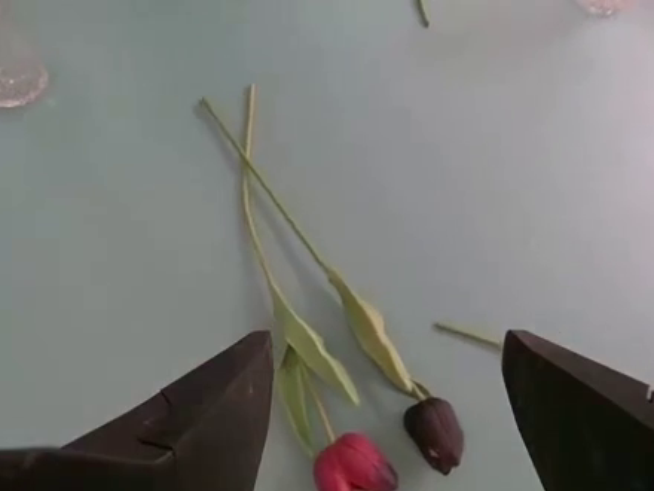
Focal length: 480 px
the leaf at <290, 378> target offset from the fingertips: Left 5.4 centimetres, down 12.8 centimetres and forward 18.3 centimetres
fingertips → the stem at <204, 103>: 34.5 centimetres
gripper tip distance to the red flower at <353, 467>: 21.1 centimetres
